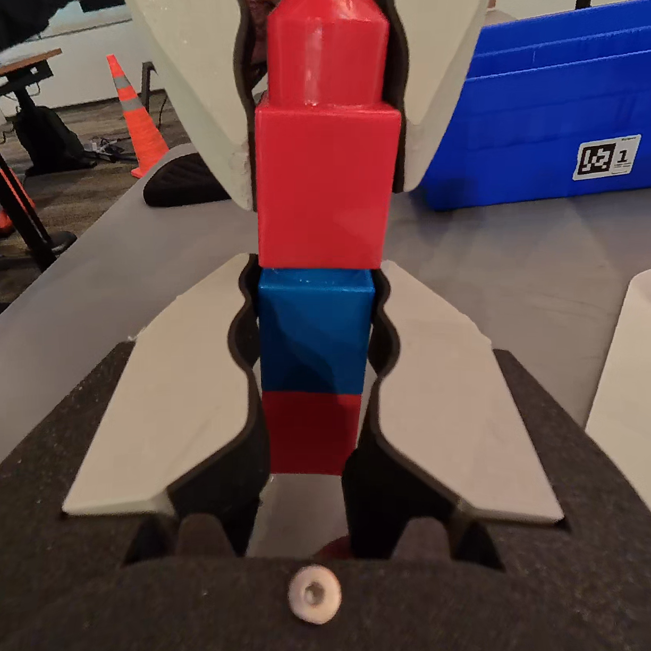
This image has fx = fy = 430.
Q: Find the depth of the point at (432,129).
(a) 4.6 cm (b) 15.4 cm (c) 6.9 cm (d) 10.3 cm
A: d
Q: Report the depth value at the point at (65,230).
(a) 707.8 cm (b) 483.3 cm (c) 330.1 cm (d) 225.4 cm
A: d
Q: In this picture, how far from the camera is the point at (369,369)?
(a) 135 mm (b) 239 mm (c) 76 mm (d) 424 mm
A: b
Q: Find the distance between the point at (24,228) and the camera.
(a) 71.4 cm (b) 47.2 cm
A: a
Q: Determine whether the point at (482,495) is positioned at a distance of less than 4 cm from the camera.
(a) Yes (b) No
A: b
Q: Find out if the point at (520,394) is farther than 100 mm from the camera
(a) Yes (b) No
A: b
